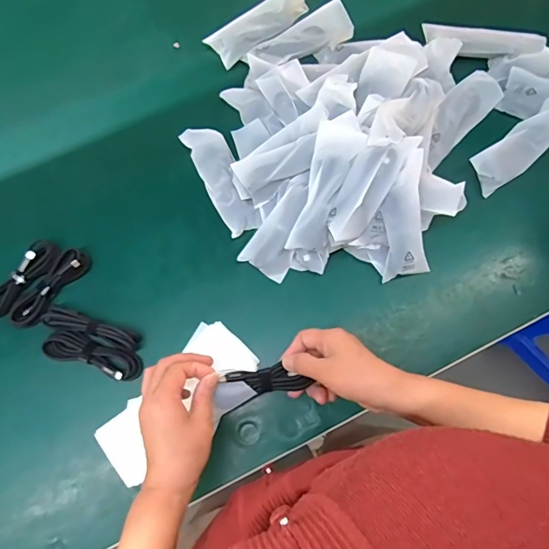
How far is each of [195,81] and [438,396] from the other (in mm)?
513

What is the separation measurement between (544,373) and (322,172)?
3.065 ft

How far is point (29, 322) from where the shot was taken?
21.03 inches

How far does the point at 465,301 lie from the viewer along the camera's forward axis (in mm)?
565

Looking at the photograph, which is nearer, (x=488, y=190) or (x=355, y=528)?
(x=355, y=528)

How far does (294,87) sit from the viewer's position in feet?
1.908

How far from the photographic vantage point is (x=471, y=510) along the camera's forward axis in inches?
7.57

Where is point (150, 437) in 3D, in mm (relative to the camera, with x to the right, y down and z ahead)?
(-110, 146, 404)

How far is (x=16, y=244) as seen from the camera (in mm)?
578

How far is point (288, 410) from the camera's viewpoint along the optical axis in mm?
528

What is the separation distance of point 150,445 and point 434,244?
0.401 m

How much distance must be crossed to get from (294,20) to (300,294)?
39.8 centimetres

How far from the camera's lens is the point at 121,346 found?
1.720 feet

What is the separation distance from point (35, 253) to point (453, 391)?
1.609 ft

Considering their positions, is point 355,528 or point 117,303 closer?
point 355,528

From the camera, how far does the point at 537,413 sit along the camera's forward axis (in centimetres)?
37.6

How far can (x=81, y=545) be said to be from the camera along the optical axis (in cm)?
48.6

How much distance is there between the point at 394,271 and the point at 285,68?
293mm

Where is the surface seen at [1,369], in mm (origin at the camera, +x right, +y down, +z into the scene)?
(-353, 122, 585)

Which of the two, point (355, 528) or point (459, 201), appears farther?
point (459, 201)

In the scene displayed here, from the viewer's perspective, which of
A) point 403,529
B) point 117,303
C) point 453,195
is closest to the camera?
point 403,529

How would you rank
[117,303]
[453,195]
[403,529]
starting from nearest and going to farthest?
1. [403,529]
2. [453,195]
3. [117,303]

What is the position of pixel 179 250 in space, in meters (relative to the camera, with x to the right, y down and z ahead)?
(-0.119, -0.030, 0.571)
